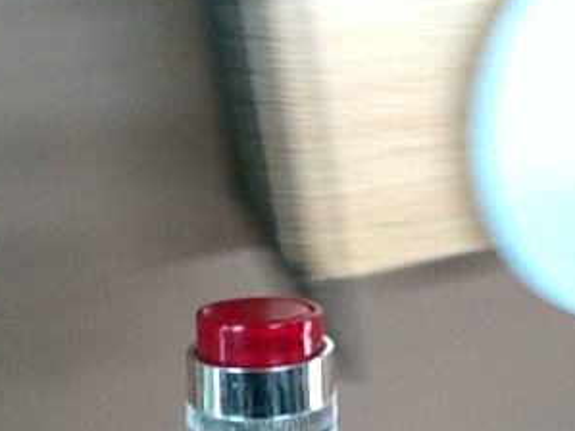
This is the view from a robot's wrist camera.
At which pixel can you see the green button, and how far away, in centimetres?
This image doesn't seem to have a green button in it.
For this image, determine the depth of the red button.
13.3cm
